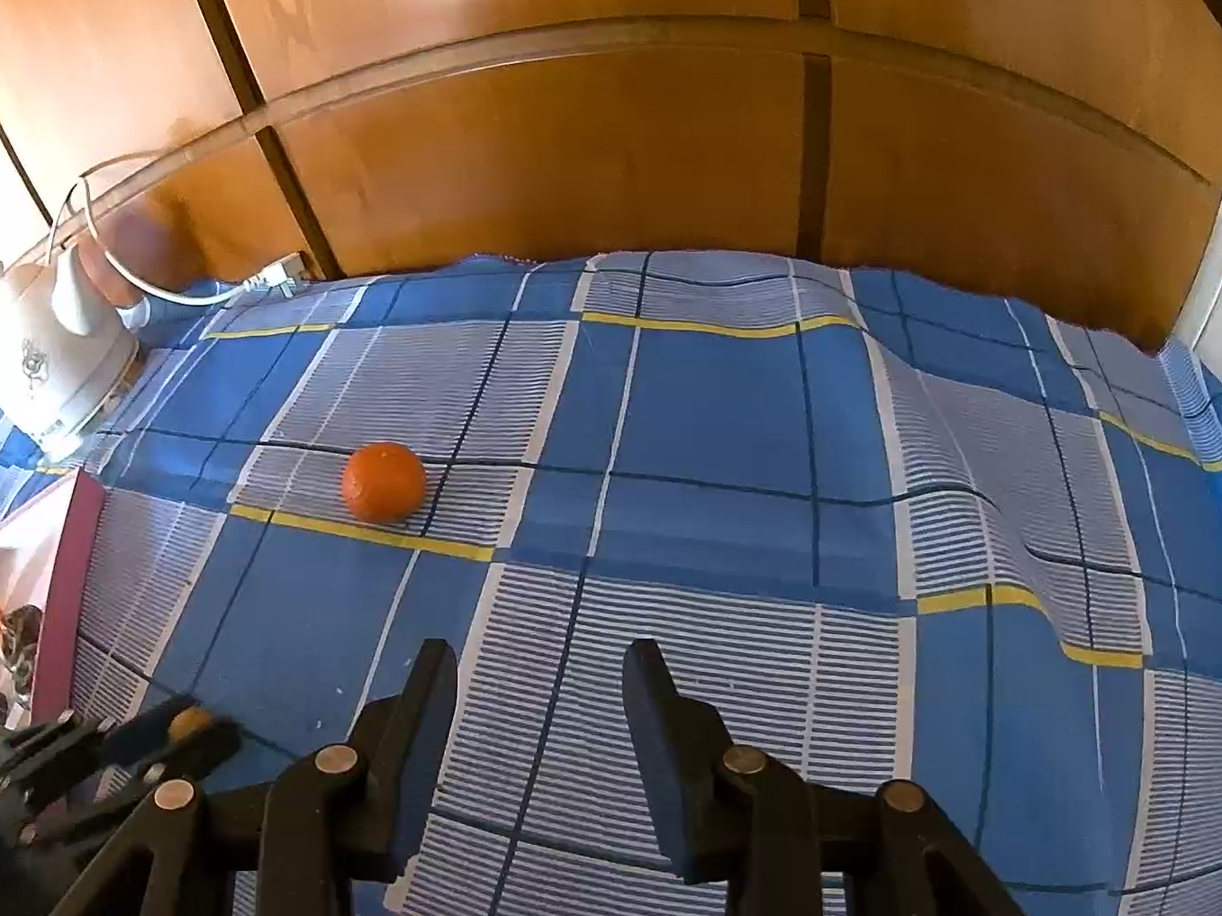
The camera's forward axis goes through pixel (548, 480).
Operator: Please state where the tangerine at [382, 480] is relative to the camera as three numbers (x, y, z) in meters, using axes x right, y down, z forward.
Robot: (-0.068, -0.011, 0.232)
